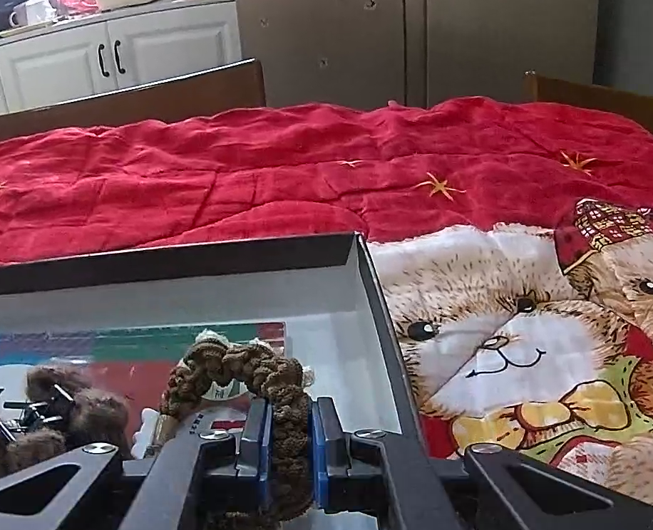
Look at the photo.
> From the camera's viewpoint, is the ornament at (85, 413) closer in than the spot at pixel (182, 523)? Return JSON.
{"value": false}
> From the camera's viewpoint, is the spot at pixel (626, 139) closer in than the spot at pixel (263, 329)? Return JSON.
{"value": false}
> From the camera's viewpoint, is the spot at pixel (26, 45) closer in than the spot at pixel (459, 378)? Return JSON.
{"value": false}
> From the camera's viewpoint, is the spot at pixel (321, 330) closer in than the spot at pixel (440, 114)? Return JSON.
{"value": true}
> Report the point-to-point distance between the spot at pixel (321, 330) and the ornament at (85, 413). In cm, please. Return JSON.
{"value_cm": 10.2}
